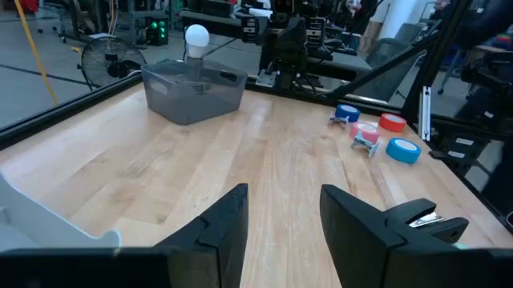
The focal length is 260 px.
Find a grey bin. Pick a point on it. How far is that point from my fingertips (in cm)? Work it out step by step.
Where the fingertips would meet: at (282, 192), depth ≈ 11.0 cm
Grey bin: at (195, 88), depth ≈ 47.5 cm
Ahead = object depth − fingertip depth = 47.5 − 11.0 = 36.5 cm
Right of the fingertips ≈ -12.6 cm
Down from the fingertips ≈ -12.6 cm
Distance = √(ahead² + right² + down²) = √(36.5² + (-12.6)² + (-12.6)²) = 40.6 cm
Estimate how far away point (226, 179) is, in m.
0.370
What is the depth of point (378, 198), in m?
0.389
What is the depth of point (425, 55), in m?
0.654
